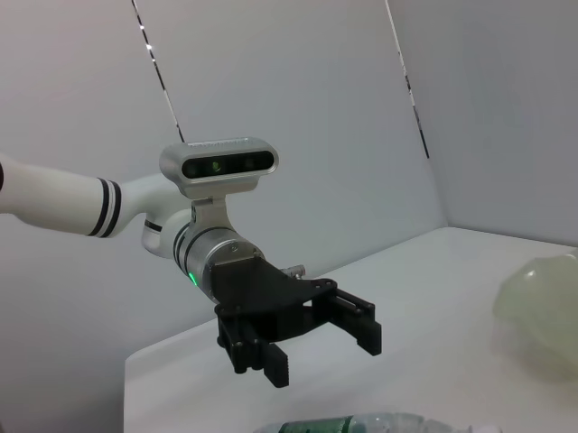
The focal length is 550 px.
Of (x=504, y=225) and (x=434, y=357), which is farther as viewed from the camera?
(x=504, y=225)

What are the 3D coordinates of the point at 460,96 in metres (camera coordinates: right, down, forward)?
(0.252, -0.185, 0.840)

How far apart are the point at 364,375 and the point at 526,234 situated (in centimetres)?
38.7

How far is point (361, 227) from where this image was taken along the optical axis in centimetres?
98.0

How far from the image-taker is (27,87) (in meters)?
0.801

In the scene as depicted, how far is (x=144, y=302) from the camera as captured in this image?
89.4 cm

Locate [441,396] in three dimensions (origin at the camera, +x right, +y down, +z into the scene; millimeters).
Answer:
(130, 159, 490)

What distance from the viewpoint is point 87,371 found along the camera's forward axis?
2.848 ft

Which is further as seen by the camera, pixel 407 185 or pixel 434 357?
pixel 407 185

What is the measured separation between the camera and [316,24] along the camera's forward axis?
3.015ft

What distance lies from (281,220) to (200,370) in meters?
0.315

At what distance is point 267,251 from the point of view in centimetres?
94.5

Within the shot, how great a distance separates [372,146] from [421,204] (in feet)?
0.467

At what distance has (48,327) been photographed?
0.843m

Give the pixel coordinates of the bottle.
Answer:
(361, 425)

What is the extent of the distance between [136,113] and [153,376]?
39.9cm

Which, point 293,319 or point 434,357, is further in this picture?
point 434,357

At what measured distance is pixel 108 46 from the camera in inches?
33.07
